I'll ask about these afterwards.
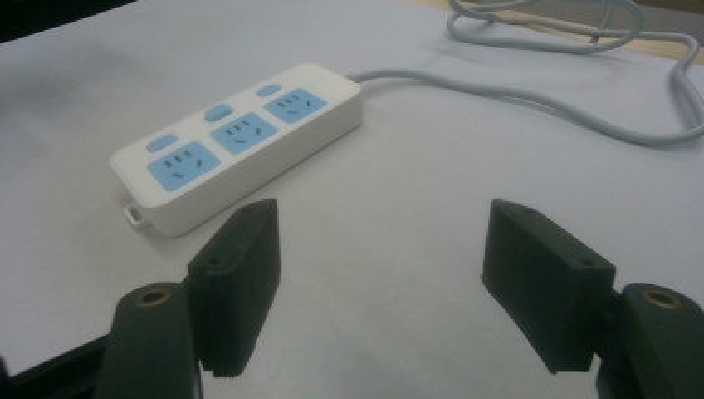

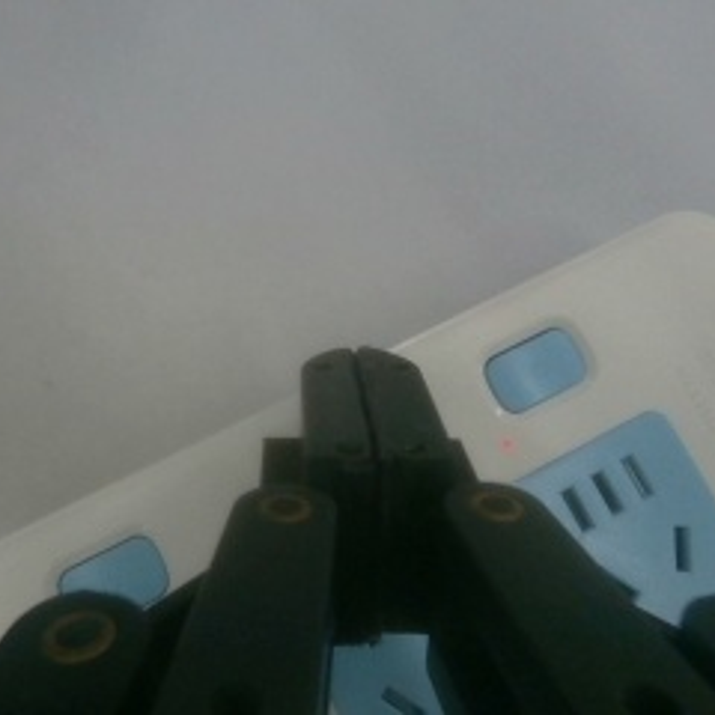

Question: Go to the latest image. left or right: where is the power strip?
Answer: right

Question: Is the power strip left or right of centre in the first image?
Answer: left

